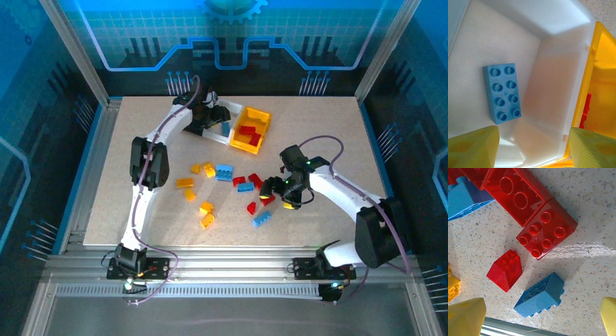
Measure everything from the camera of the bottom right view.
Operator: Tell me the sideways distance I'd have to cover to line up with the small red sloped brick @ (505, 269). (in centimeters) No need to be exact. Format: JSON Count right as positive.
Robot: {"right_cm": -4}
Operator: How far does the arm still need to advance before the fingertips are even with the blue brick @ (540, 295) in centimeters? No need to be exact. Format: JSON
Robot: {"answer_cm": 4}
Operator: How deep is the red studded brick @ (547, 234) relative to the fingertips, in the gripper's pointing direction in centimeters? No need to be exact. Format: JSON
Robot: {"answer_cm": 4}
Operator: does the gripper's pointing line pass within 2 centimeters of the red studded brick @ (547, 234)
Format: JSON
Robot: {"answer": false}
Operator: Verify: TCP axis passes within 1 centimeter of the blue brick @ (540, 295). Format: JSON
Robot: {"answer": false}
